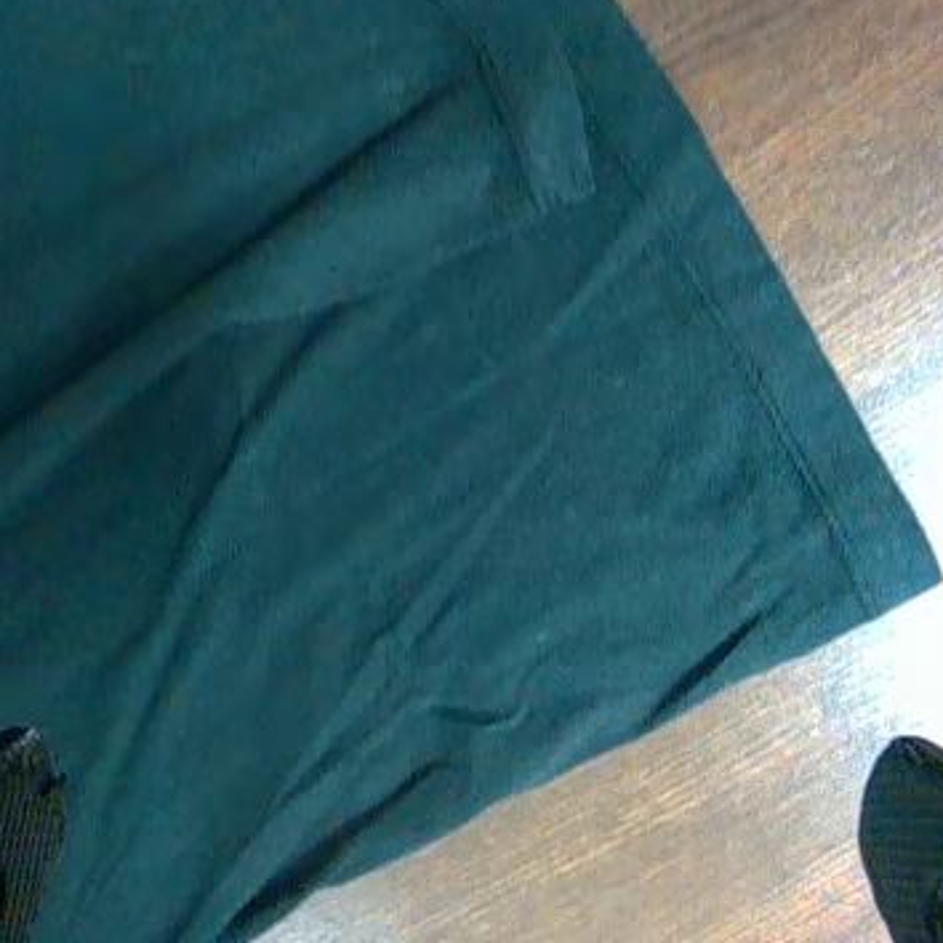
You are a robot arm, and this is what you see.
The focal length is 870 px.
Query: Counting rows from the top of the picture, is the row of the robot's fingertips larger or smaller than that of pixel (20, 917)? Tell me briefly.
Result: The row number is smaller for the robot's fingertips.
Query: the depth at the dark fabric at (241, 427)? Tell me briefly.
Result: About 29.0cm.
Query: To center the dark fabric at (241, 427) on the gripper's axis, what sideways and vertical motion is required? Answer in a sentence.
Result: Move 7.5cm left and 3.9cm down.
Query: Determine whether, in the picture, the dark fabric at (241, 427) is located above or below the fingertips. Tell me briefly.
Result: The dark fabric at (241, 427) appears above the fingertips in the picture.
